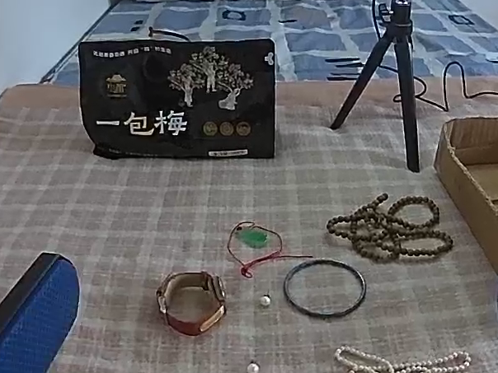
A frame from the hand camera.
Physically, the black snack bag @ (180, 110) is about 0.24 meters in length.
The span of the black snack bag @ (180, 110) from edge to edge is 0.14 meters.
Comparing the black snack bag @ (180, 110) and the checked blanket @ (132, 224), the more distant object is the black snack bag.
